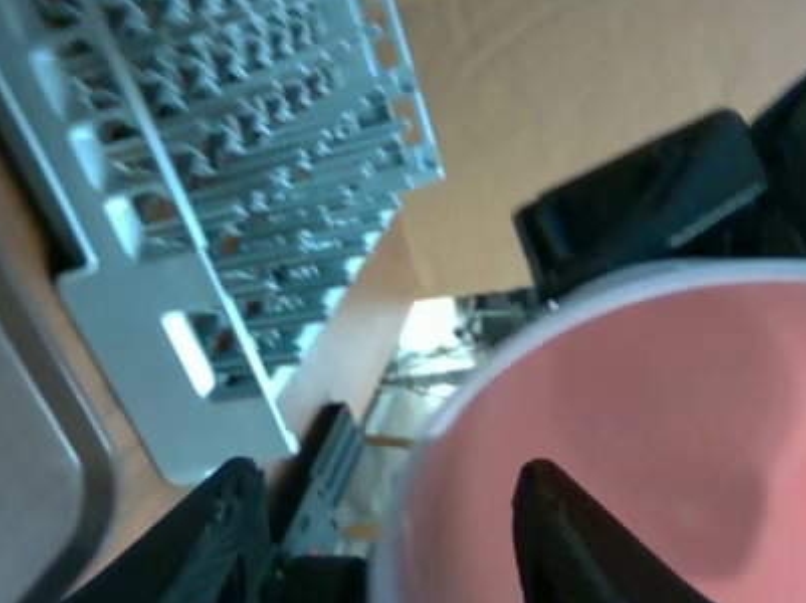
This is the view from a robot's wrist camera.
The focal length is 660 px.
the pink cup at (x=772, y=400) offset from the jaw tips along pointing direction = 25 millimeters
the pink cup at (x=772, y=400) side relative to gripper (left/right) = right
